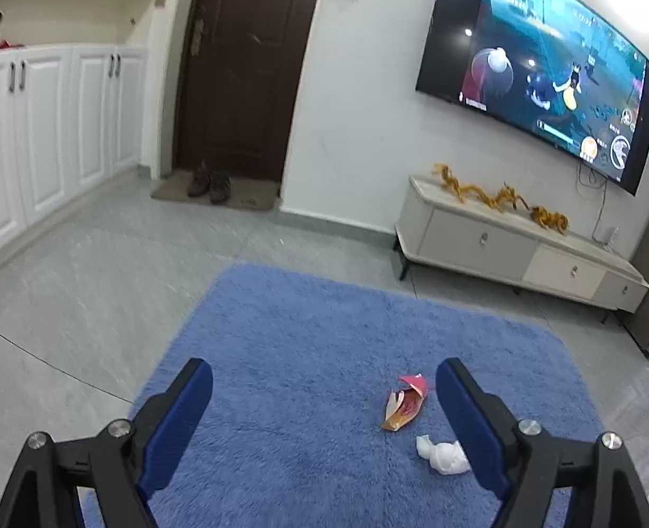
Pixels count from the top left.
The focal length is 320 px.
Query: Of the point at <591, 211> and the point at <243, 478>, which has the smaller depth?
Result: The point at <243, 478> is in front.
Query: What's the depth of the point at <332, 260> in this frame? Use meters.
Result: It's about 1.50 m away.
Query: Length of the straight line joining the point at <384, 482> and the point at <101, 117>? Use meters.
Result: My estimate is 2.05 m.
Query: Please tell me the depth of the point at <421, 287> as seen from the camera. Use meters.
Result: Depth: 1.43 m.
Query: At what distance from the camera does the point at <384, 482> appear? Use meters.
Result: The point at <384, 482> sits about 0.23 m away.
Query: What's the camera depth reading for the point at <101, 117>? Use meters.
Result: 1.39 m from the camera.
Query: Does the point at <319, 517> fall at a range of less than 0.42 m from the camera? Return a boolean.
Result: true
